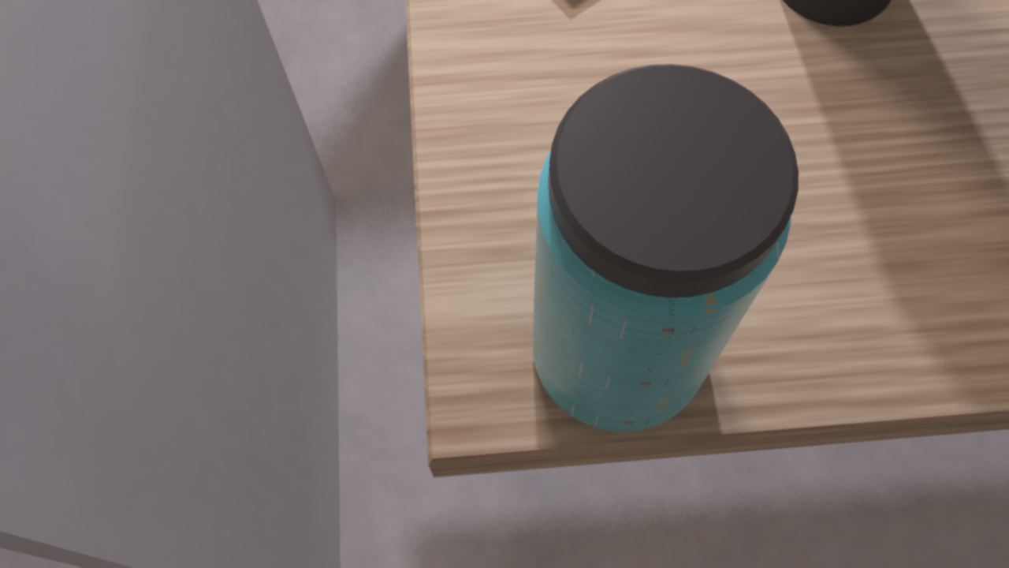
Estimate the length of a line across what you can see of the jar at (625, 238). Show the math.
True span ≈ 6.5 cm
Endpoints: (536, 205), (760, 289)
Span in the image = √((760 − 536)² + (289 − 205)²) = 239 px
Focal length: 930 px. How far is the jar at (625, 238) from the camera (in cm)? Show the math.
Distance = focal length × true span / span in the image = 930 × 6.5 / 239 = 25.3 cm
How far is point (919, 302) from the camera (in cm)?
39.0
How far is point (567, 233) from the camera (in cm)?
24.4
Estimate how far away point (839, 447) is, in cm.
114.3
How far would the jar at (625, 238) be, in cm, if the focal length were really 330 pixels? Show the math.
Distance = focal length × true span / span in the image = 330 × 6.5 / 239 = 9.0 cm
